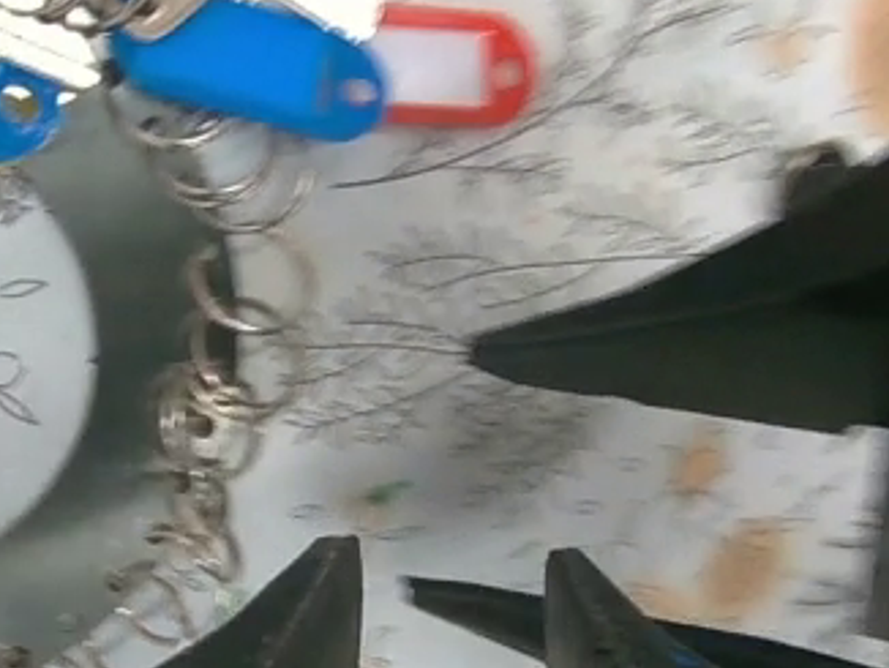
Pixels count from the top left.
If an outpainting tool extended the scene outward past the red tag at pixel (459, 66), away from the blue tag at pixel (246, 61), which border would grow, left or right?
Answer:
right
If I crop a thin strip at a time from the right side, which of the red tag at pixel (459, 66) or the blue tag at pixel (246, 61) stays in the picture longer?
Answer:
the blue tag
